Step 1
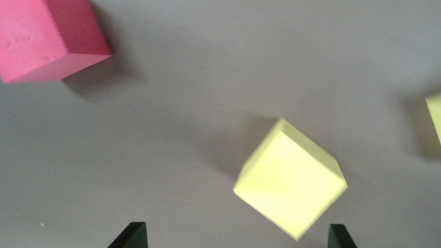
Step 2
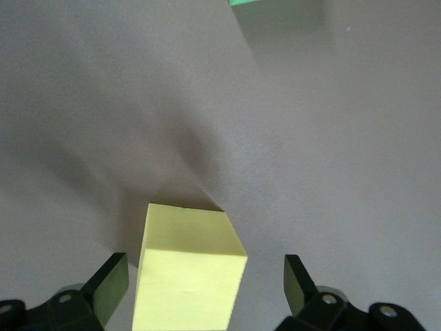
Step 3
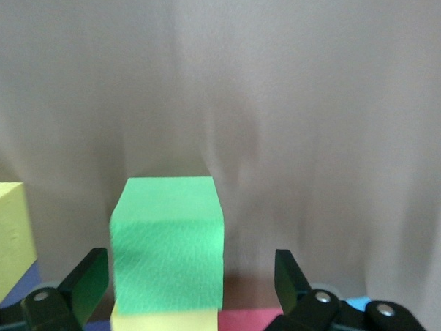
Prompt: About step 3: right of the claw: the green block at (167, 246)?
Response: no

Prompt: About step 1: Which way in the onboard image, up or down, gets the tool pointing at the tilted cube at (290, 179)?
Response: up

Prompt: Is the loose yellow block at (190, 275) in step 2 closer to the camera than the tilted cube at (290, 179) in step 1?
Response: yes

